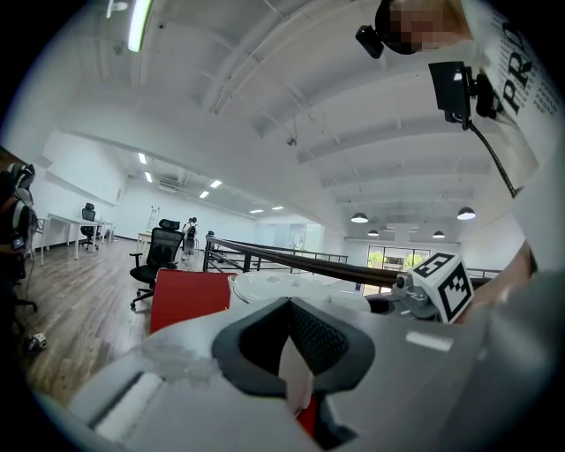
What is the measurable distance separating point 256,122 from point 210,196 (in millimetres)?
3818

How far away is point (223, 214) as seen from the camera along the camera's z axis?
5.794m

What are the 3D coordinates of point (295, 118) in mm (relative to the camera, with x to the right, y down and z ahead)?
(203, -2217, 2188)

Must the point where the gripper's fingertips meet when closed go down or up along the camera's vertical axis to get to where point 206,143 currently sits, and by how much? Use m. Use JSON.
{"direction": "up", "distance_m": 1.609}

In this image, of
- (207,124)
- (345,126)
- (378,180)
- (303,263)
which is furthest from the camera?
(378,180)

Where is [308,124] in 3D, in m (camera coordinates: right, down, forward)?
(0.488, -2.216, 2.323)

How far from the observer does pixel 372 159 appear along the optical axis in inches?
115.53

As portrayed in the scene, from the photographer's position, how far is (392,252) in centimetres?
474.2

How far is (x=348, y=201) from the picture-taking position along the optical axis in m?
4.770

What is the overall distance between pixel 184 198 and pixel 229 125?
4055 millimetres

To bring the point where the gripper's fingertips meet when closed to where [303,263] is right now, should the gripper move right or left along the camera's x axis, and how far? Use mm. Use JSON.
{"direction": "right", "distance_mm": 96}

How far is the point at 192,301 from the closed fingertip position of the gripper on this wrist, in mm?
616

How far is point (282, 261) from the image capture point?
2.854 feet

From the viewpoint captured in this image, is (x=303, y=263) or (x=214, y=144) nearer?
(x=303, y=263)

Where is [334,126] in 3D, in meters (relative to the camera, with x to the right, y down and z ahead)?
(1.028, -2.180, 2.293)

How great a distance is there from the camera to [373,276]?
492mm

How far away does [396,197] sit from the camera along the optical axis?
383.0 centimetres

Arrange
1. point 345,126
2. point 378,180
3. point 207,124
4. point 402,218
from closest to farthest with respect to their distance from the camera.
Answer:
point 207,124 → point 345,126 → point 378,180 → point 402,218

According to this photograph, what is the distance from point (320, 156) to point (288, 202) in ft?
4.777

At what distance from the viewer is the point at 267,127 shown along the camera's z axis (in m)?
2.468

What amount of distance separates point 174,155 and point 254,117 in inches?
67.43

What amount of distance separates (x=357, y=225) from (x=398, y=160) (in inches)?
129.17

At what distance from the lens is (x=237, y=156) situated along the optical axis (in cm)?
239.3

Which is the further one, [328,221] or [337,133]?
[328,221]

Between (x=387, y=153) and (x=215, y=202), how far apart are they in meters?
6.055

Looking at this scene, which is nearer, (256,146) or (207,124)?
(207,124)

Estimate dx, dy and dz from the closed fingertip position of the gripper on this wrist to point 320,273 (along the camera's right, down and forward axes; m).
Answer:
(0.180, 0.171, 0.559)
